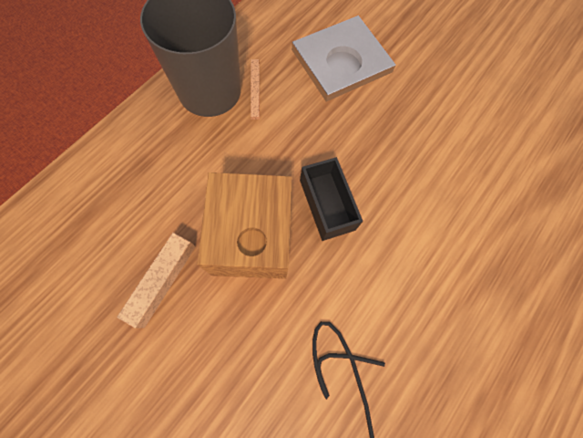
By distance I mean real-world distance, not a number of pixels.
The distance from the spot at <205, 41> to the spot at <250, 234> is 25.3 centimeters.
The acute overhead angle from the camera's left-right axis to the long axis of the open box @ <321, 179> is 72 degrees.
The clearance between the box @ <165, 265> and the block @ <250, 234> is 2.0 centimeters.
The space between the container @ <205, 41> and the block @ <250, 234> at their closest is 10.4 centimeters.
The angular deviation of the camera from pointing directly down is 18 degrees.
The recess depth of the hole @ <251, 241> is 0.9 centimeters.
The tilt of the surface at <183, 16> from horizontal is 87 degrees.
